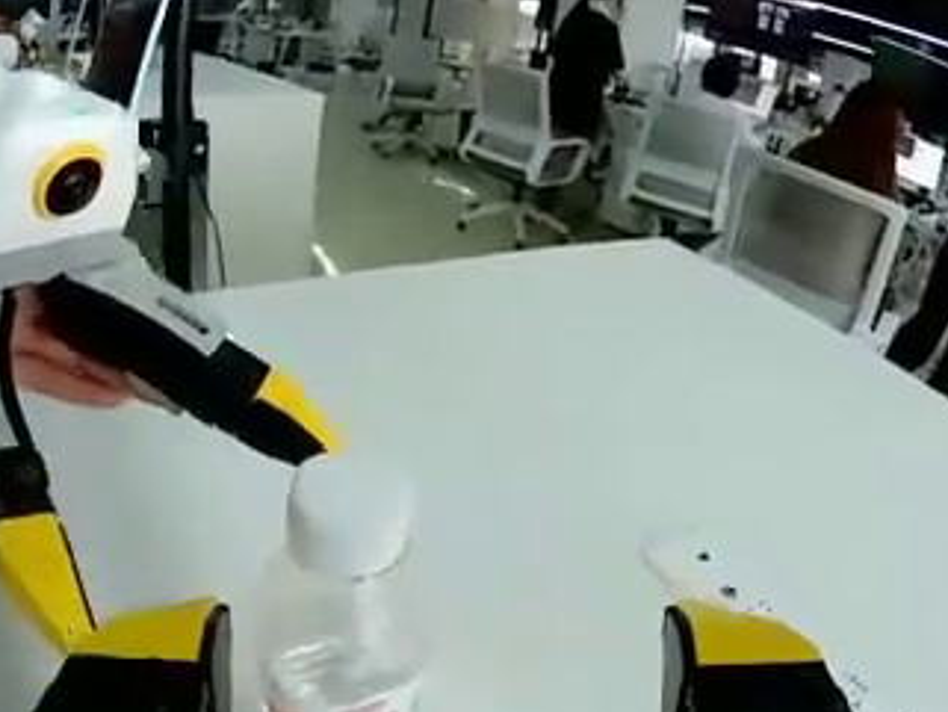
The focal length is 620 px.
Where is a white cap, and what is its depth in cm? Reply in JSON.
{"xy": [349, 500], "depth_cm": 14.8}
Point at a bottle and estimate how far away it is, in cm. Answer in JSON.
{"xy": [344, 654], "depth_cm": 15.8}
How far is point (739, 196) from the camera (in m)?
1.49
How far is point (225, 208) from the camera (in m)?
1.91
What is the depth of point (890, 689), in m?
0.26
